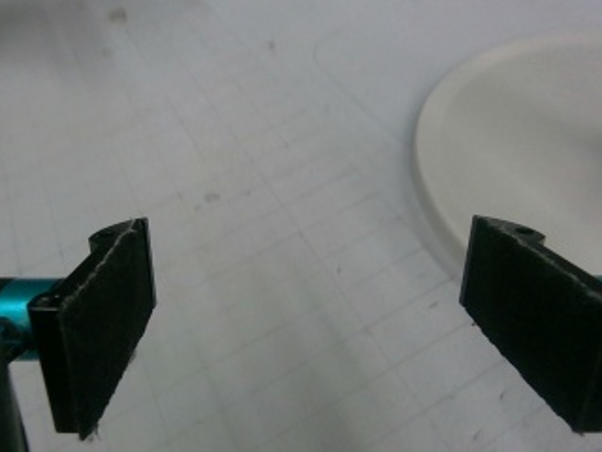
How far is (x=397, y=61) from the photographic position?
0.285m

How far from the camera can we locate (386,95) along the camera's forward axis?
26.6 centimetres

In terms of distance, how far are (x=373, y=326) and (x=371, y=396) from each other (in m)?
0.029

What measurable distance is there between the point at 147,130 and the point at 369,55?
16.2 centimetres

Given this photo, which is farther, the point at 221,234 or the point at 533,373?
the point at 221,234

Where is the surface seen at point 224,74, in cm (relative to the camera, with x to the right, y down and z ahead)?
(-5.5, -11.0, 29.2)

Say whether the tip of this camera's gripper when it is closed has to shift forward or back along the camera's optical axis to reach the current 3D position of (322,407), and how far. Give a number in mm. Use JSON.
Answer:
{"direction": "forward", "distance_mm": 52}

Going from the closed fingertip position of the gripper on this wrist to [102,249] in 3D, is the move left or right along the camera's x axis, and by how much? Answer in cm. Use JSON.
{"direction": "left", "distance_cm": 4.0}

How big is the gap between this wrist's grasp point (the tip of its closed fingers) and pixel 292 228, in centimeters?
10.1

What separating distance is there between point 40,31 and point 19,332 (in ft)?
1.276

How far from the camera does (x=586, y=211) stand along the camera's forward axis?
194 millimetres

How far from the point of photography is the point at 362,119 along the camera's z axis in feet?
0.836

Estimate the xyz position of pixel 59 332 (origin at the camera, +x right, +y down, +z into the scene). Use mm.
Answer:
(-39, 17, 63)

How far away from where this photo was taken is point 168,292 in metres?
0.197

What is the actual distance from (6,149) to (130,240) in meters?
0.247

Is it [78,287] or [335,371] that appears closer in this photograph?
[78,287]

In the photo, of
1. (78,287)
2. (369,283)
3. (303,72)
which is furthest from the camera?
(303,72)

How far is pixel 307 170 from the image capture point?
0.235m

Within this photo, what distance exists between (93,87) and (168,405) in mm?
243

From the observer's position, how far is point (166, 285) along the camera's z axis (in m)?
0.199

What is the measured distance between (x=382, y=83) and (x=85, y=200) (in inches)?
7.94

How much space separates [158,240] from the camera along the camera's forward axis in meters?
0.214

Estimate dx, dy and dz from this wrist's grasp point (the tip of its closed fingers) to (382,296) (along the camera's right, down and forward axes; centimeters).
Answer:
(3.8, 2.4, 7.7)

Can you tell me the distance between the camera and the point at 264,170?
23.7 cm

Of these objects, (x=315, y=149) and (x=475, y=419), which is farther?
(x=315, y=149)

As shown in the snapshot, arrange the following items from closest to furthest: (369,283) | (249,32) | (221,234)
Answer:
(369,283), (221,234), (249,32)

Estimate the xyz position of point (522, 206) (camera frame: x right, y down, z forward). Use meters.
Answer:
(0.102, -0.009, 0.198)
